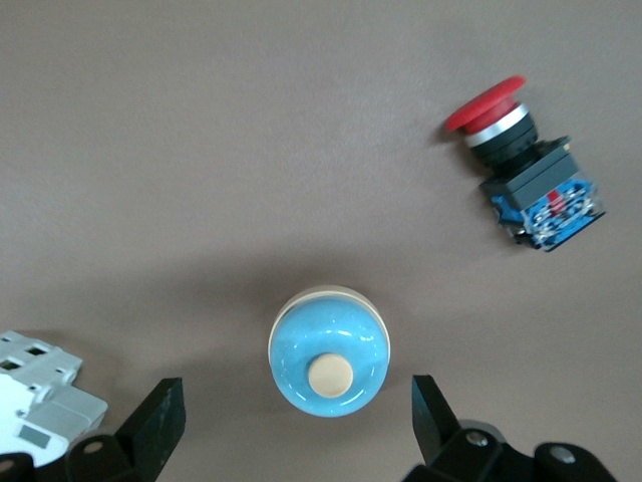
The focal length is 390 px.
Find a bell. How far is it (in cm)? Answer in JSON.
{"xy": [330, 363], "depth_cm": 17.1}
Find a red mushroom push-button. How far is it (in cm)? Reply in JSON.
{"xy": [512, 170], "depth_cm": 18.1}
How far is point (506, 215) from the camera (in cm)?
19.6
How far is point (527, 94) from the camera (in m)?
0.200
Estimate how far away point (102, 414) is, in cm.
21.0
